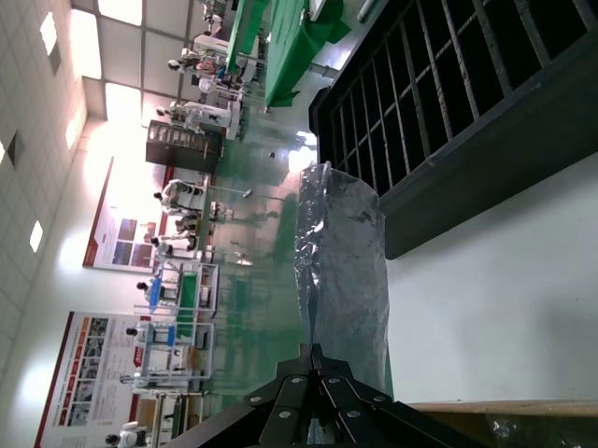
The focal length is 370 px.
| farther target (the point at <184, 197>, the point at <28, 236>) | the point at <28, 236> |
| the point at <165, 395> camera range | 5.9 m |
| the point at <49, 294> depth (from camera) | 6.7 m |
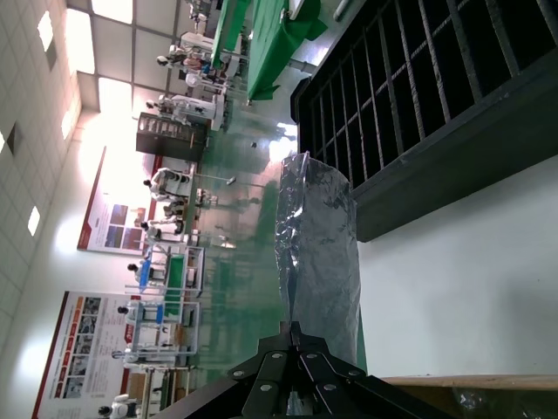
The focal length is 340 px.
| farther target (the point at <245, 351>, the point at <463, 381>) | the point at <245, 351> |
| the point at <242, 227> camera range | 4.5 m |
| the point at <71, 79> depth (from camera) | 7.3 m |
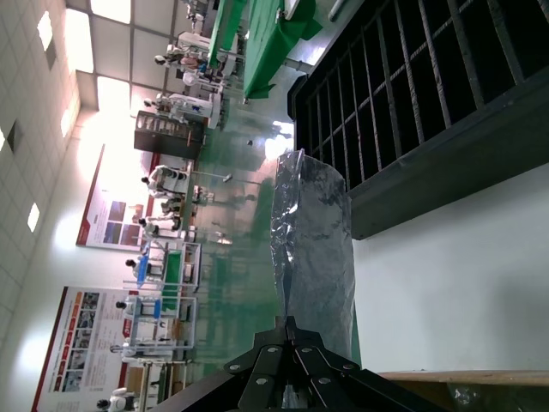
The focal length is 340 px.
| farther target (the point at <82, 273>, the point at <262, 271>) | the point at <82, 273> |
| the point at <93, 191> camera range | 7.5 m |
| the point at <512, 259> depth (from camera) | 0.4 m |
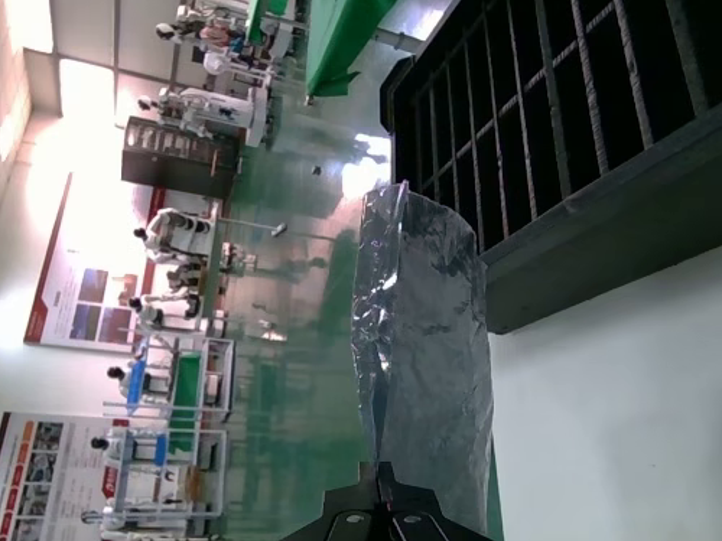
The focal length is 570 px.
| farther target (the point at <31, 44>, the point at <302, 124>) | the point at <31, 44> |
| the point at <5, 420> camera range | 6.6 m |
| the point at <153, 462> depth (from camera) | 6.2 m |
